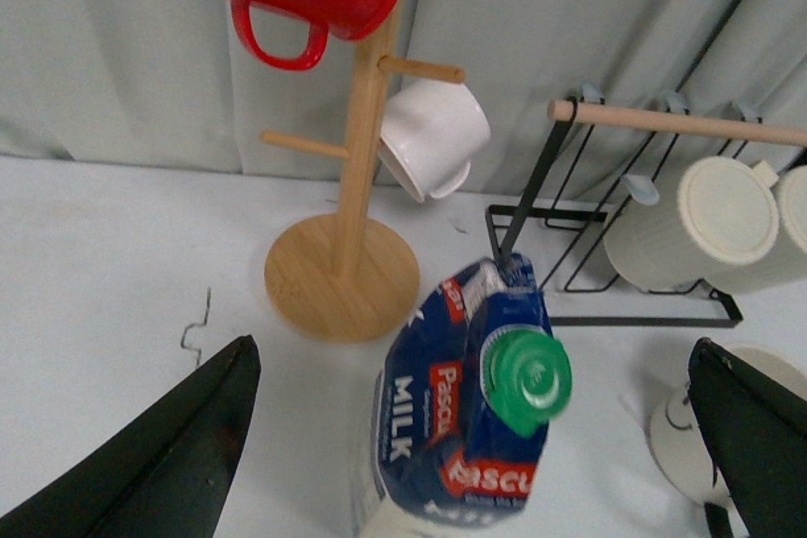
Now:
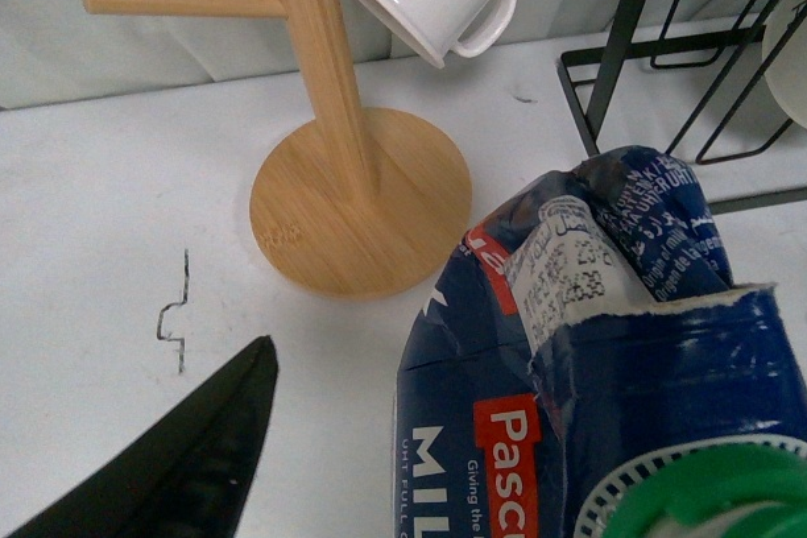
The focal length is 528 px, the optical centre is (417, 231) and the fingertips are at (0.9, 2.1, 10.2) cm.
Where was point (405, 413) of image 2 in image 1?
[391, 374]
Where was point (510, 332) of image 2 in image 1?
[454, 330]
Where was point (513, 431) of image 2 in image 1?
[449, 377]
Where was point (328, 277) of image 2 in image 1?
[316, 322]
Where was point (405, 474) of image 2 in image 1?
[389, 402]
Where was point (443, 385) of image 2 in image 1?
[415, 358]
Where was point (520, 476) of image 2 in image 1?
[450, 396]
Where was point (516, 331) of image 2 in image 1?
[458, 328]
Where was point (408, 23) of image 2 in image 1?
[411, 175]
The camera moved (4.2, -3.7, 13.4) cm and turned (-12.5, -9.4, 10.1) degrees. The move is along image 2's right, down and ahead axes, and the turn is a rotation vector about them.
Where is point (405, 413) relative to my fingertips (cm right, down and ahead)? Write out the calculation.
In image 1: (391, 374)
Lens distortion: small
With the camera's turn undone = (391, 374) rotated by (12.5, 9.4, -10.1) degrees = (492, 251)
Disparity in y = 251 − 413 = -162 px
Pixels from centre = 251 − 231 = 20 px
Depth = (focal length × move down − pixels from centre × move ahead) / disparity = (528 × (-3.7) − 20 × 13.4) / (-162) = (-1953.6 − 268) / (-162) = -2221.6 / (-162) = 13.7 cm
Right of the camera = (x − centre x) × depth / focal length = (405 − 417) × 13.7 / 528 = -0.3 cm
Down from the camera = (y − centre y) × depth / focal length = (413 − 231) × 13.7 / 528 = 4.7 cm
Offset = (right, down, depth) − fingertips = (-0.3, 4.7, 13.7) − (0.9, 2.1, 10.2) = (-1.2, 2.6, 3.5) cm
Would the fingertips close on that exact spot? no
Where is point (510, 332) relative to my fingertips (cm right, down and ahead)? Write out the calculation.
In image 1: (454, 330)
Lens distortion: small
With the camera's turn undone = (454, 330) rotated by (12.5, 9.4, -10.1) degrees = (548, 199)
Disparity in y = 199 − 332 = -133 px
Pixels from centre = 199 − 231 = -32 px
Depth = (focal length × move down − pixels from centre × move ahead) / disparity = (528 × (-3.7) − (-32) × 13.4) / (-133) = (-1953.6 − (-428.8)) / (-133) = -1524.8 / (-133) = 11.5 cm
Right of the camera = (x − centre x) × depth / focal length = (510 − 417) × 11.5 / 528 = 2.0 cm
Down from the camera = (y − centre y) × depth / focal length = (332 − 231) × 11.5 / 528 = 2.2 cm
Offset = (right, down, depth) − fingertips = (2.0, 2.2, 11.5) − (0.9, 2.1, 10.2) = (1.1, 0.1, 1.3) cm
Would the fingertips close on that exact spot? maybe
